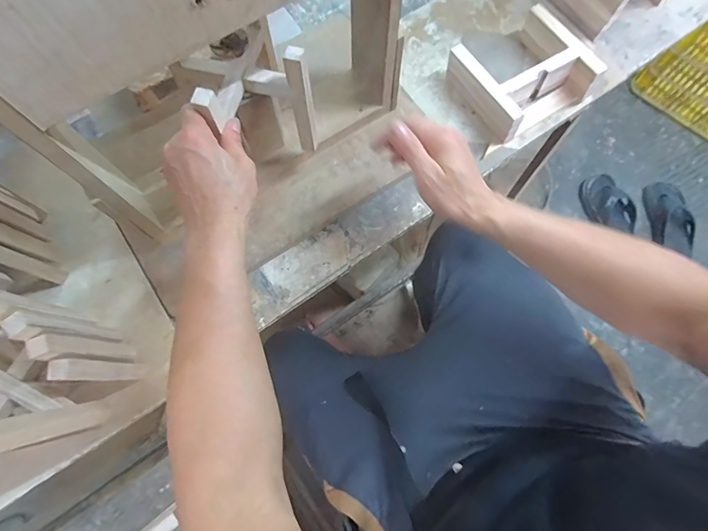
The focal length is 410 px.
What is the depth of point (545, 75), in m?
0.575
